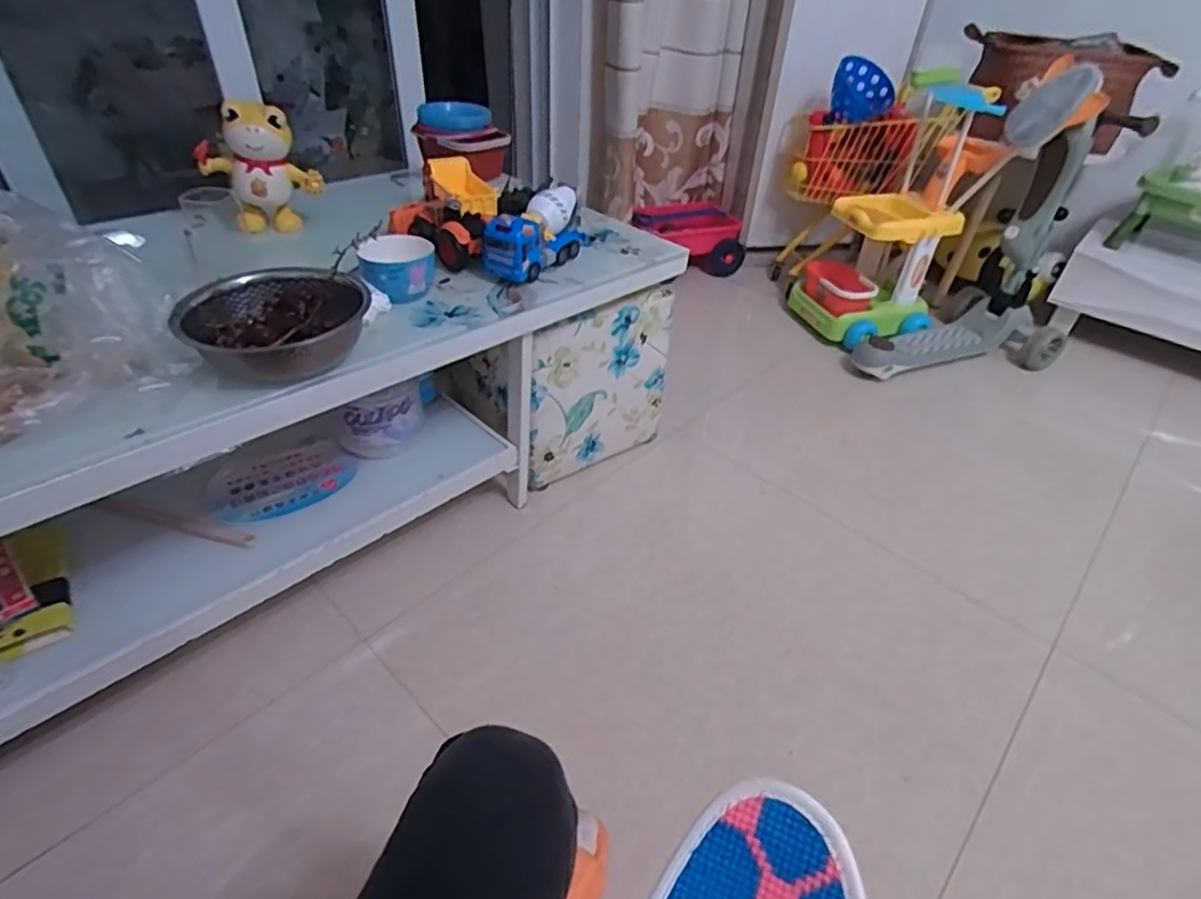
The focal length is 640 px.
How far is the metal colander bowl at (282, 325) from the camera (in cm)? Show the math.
Edges: (168, 320), (367, 312)
Real size ~ 24.3 cm
Apparent size = sqrt((367 - 168)**2 + (320 - 312)**2) = 199 px
Depth = focal length * real size / apparent size = 640 * 24.3 / 199 = 78.2 cm
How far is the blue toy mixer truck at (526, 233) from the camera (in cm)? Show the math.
Edges: (481, 263), (579, 207)
Real size ~ 18.6 cm
Apparent size = sqrt((579 - 481)**2 + (263 - 207)**2) = 113 px
Depth = focal length * real size / apparent size = 640 * 18.6 / 113 = 105.3 cm
